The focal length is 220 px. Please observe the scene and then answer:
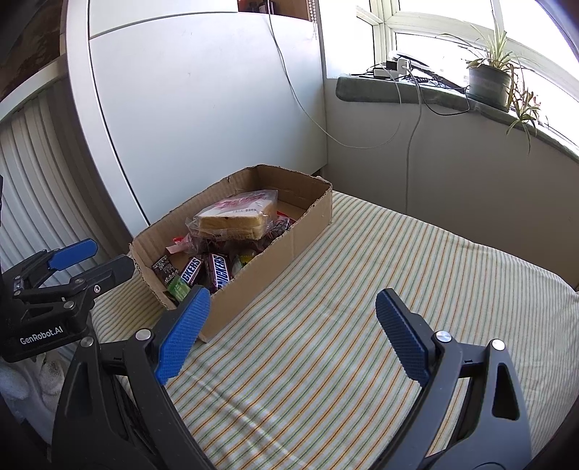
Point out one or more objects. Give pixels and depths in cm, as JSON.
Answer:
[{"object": "striped cloth", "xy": [343, 344], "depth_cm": 19.7}]

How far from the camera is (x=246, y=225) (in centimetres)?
25.0

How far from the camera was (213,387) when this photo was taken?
166 millimetres

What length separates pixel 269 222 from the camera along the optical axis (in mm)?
272

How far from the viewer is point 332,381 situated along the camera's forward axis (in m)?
0.17

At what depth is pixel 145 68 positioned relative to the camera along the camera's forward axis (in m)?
0.23

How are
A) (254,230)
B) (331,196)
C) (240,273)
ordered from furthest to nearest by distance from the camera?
(331,196) → (254,230) → (240,273)

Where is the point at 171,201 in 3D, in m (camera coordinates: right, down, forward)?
(-0.231, -0.052, 0.385)

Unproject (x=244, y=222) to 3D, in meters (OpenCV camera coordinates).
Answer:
(-0.053, -0.007, 0.250)

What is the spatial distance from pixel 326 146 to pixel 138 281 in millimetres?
698

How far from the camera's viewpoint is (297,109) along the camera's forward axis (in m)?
0.56

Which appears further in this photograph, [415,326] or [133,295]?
[133,295]

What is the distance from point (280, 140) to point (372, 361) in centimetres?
54.3

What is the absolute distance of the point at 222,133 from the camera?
421mm

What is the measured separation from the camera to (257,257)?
0.21 meters

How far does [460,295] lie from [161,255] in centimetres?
41.6

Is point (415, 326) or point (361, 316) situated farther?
point (361, 316)

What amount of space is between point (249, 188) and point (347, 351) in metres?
0.31
